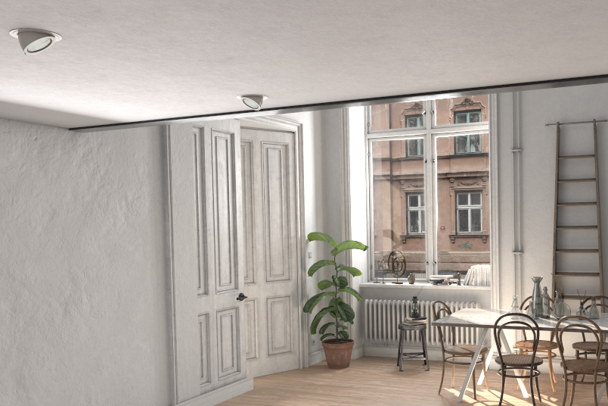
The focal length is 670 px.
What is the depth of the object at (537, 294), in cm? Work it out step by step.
Edge pixels: (536, 276), (537, 317)
True size ≈ 41.1 cm
Size in pixels = sqrt((537 - 536)^2 + (317 - 276)^2) = 41 px
Depth = focal length * true size / size in pixels = 670 * 41.1 / 41 = 671.6 cm
